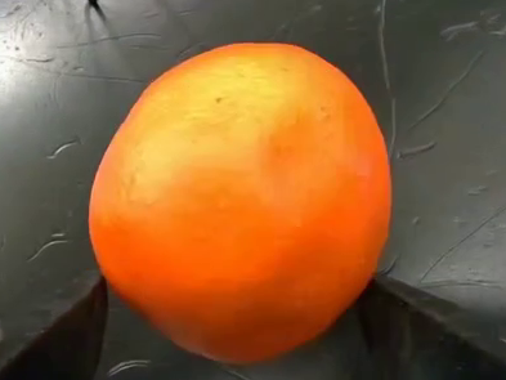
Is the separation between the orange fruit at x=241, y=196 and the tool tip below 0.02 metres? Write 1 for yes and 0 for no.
0

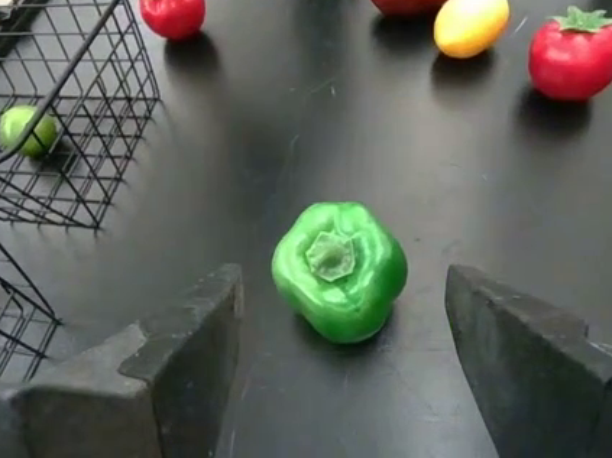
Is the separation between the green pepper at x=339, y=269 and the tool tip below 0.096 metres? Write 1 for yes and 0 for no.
0

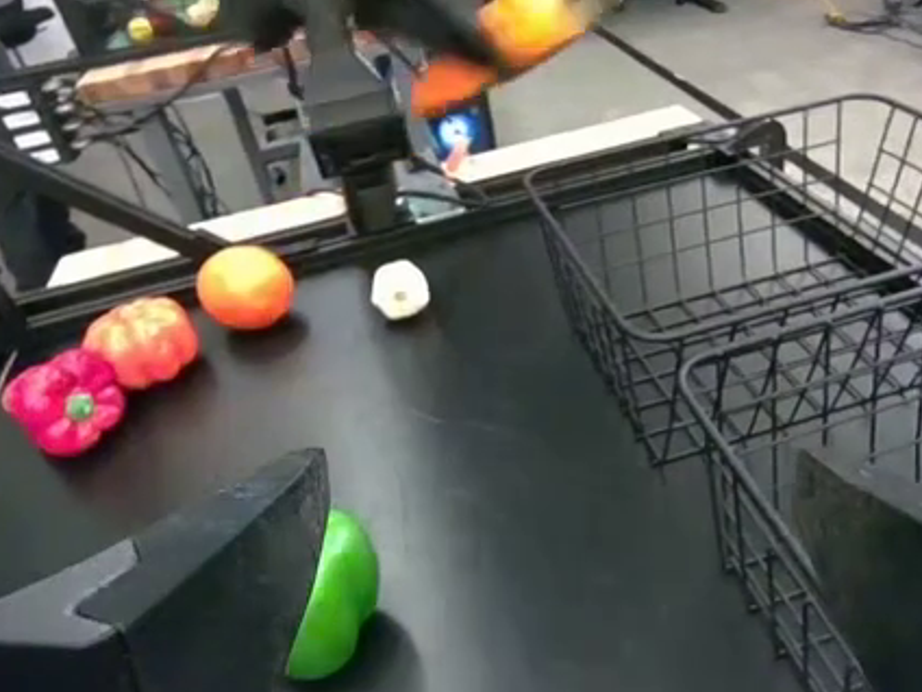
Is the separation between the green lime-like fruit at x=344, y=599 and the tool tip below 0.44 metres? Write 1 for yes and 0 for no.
1

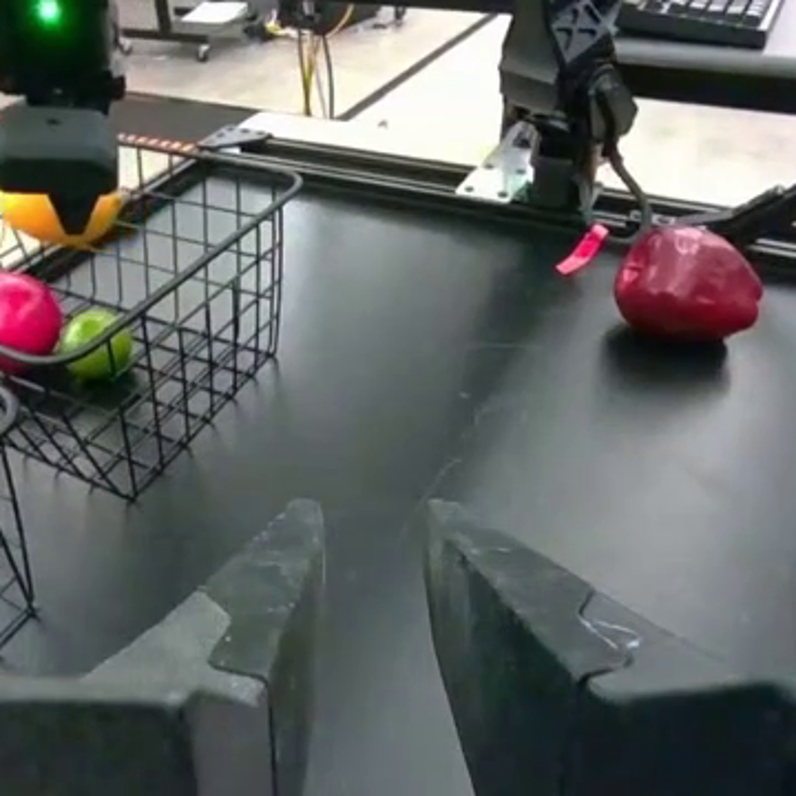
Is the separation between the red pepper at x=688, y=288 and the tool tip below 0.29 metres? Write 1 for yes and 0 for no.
0

